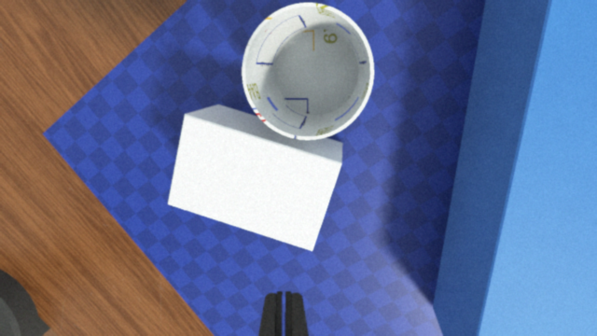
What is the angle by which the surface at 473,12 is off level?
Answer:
approx. 0°
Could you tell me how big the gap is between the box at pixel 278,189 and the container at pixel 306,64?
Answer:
approx. 0.7 cm
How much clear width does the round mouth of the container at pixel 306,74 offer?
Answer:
approx. 5.5 cm
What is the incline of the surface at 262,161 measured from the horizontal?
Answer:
approx. 0°
